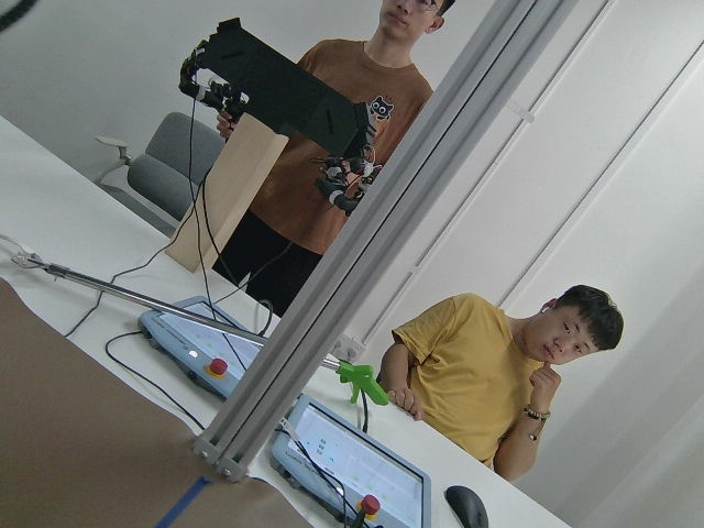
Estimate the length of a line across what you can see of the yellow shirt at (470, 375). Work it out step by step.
Physical span ≈ 41.7 cm
Opposite edges: (426, 312), (508, 428)
Span in pixels = √((508 − 426)² + (428 − 312)²) = 142 px
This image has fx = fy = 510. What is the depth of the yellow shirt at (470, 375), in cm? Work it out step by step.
Depth = focal length × physical span ÷ span in pixels = 510 × 41.7 ÷ 142 = 149.8 cm
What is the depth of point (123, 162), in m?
2.311
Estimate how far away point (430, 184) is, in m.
0.482
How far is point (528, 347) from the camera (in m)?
1.491
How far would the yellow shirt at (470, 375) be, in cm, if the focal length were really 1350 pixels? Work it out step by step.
Depth = focal length × physical span ÷ span in pixels = 1350 × 41.7 ÷ 142 = 396.4 cm
